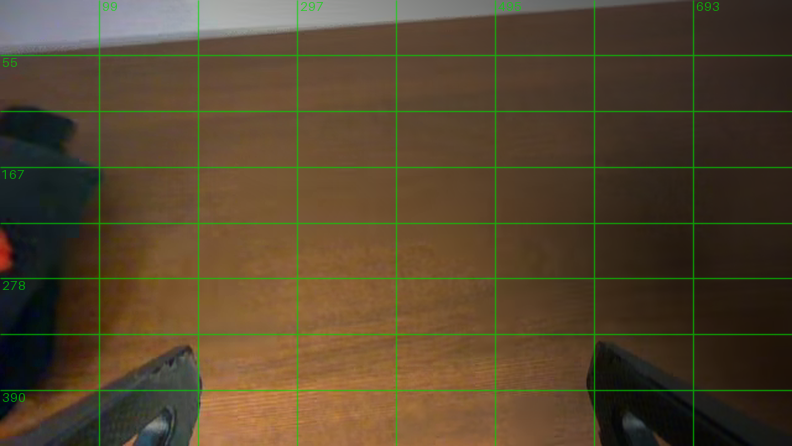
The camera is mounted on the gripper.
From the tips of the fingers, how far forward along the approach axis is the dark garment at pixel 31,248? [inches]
6.0 in
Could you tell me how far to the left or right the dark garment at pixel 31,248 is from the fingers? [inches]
left by 9.3 in
